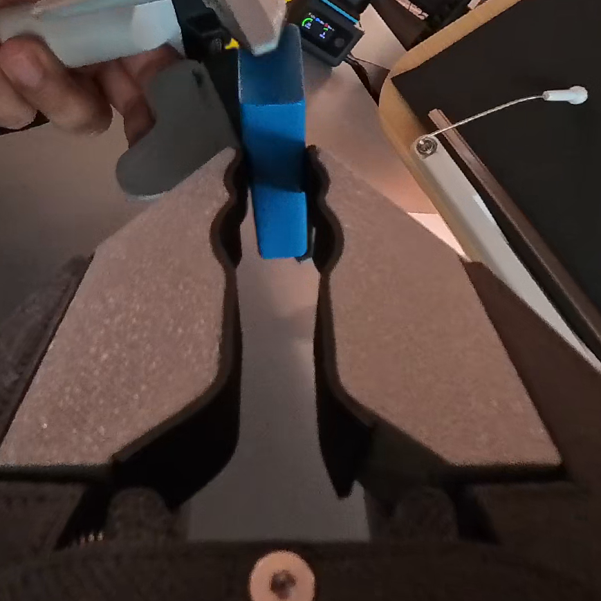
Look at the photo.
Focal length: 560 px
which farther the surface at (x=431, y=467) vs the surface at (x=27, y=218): The surface at (x=27, y=218).
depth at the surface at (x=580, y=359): 8.2 cm.
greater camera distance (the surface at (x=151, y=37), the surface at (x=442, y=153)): The surface at (x=442, y=153).
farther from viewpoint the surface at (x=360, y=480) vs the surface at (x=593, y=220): The surface at (x=593, y=220).
